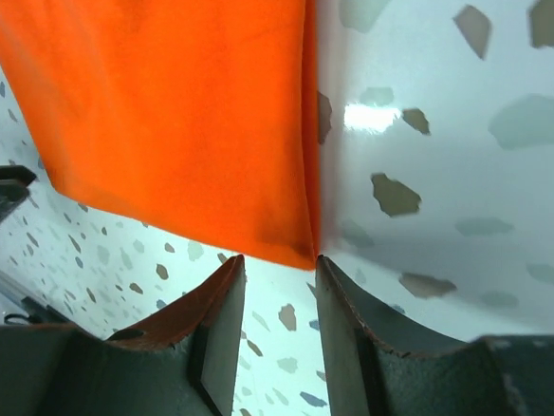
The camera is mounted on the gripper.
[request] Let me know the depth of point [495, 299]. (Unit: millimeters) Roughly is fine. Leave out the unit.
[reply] 128
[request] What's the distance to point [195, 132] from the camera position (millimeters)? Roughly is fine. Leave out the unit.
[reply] 150
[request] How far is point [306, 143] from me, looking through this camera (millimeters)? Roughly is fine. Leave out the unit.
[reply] 139
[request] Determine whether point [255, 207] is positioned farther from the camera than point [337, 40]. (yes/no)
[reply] Yes
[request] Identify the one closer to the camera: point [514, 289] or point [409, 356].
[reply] point [409, 356]
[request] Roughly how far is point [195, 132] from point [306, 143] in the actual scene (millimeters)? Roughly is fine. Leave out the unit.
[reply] 45
